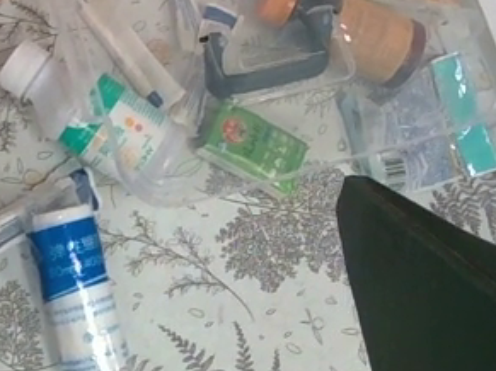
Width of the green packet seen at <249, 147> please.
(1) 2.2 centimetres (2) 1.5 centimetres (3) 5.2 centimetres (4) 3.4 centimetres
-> (4) 3.4 centimetres
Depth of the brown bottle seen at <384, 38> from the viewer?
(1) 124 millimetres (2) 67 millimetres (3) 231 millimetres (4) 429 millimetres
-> (4) 429 millimetres
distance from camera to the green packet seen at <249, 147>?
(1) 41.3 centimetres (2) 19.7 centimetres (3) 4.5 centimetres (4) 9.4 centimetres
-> (1) 41.3 centimetres
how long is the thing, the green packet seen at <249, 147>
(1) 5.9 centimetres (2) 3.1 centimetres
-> (1) 5.9 centimetres
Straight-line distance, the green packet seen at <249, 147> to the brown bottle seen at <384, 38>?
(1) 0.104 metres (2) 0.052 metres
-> (1) 0.104 metres
